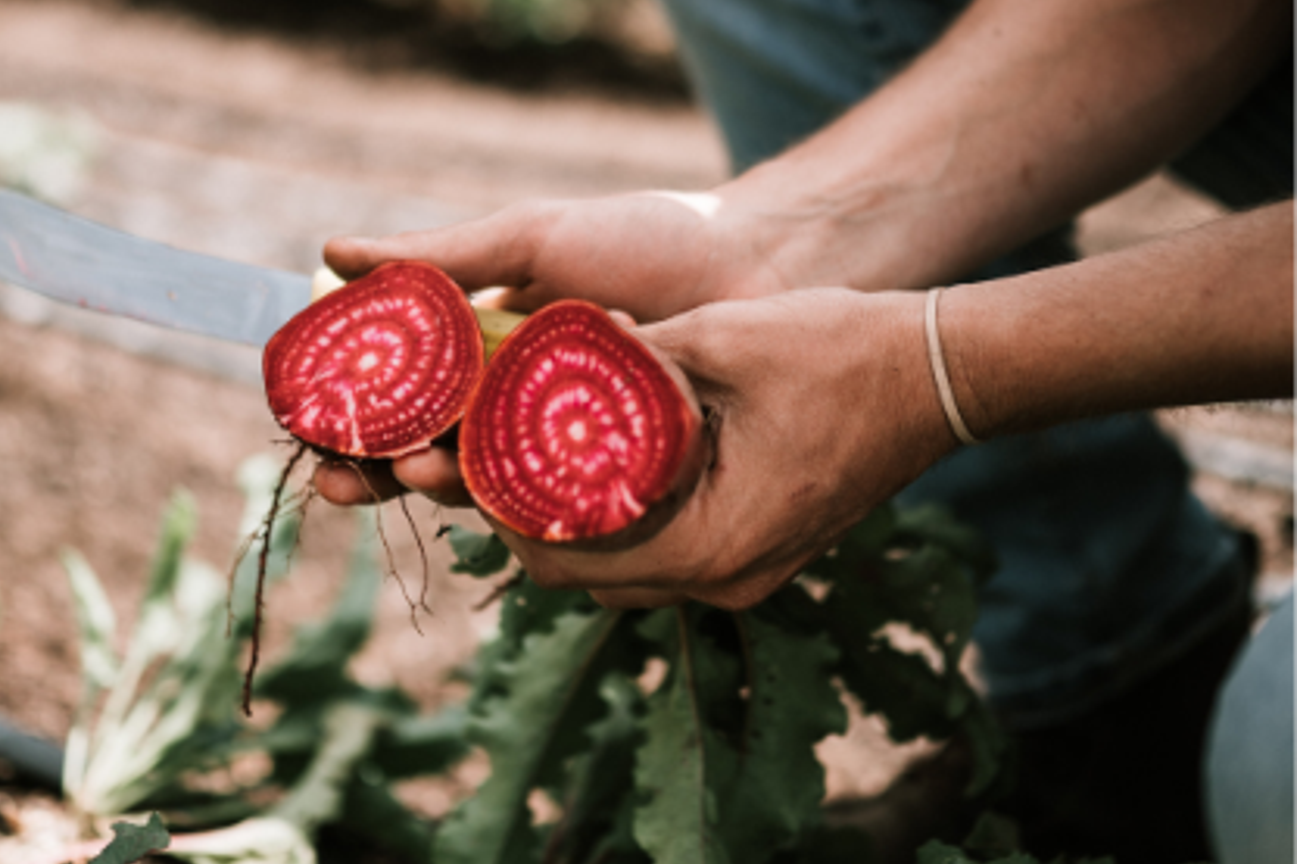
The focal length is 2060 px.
Query: The beige bracelet — depth in centimetres?
Result: 78.6 centimeters
Query: How much further from the camera does point x=1017, y=63 appear to be than the sliced beet half at x=581, y=432 in centimetres?
Result: 15.4 centimeters
Query: How far from the sliced beet half at x=581, y=432 is the beige bracelet at x=943, y=375 in centimetres?
Result: 14.0 centimeters
Query: Okay, how far behind point x=628, y=578 does point x=1030, y=76 sit in centimetres?
Result: 13.7 centimeters
Query: Work out how far the knife is from the camera's viewpoint. In centimetres, please.
Result: 88.6 centimeters
Query: Work out how far point x=506, y=831 is from the camera's viewpoint. In centimetres, please.
Result: 92.0 centimeters
Query: Find the real distance, not the image one, between point x=1017, y=63 and the knife at x=129, y=269. In centimetres, please.
Result: 41.5 centimeters
